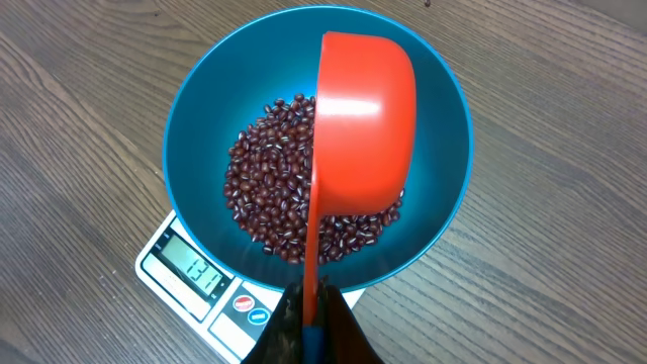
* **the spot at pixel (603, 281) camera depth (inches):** 9
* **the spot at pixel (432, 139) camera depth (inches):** 8
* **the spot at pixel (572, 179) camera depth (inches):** 10
